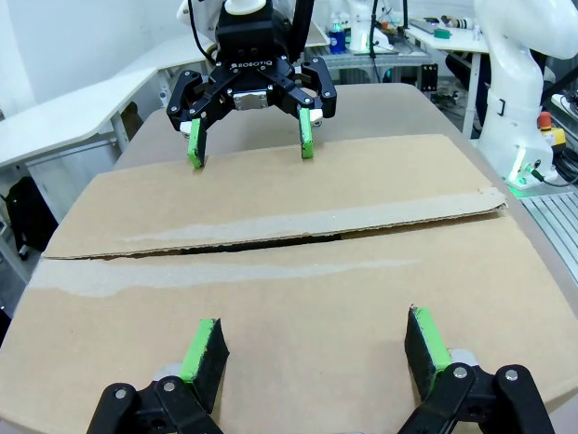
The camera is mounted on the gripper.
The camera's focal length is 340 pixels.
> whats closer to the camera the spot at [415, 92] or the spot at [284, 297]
The spot at [284, 297]
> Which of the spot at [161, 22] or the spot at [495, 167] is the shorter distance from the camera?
The spot at [495, 167]
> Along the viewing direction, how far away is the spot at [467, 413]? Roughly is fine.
Approximately 8 centimeters
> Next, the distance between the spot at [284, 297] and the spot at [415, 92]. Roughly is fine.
Approximately 63 centimeters
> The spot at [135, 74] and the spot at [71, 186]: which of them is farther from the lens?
The spot at [71, 186]
